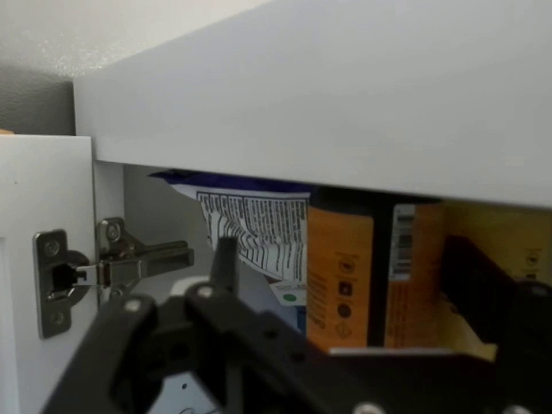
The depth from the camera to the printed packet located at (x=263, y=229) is 224 millimeters.
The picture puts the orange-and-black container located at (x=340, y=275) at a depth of 143 millimeters.
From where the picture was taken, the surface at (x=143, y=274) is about 282 millimeters away.
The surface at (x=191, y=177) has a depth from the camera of 222 millimeters.
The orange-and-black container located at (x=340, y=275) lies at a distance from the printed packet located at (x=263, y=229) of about 86 millimeters.
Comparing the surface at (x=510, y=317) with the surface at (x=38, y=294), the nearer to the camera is the surface at (x=510, y=317).
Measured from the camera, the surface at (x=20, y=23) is 266 millimeters away.
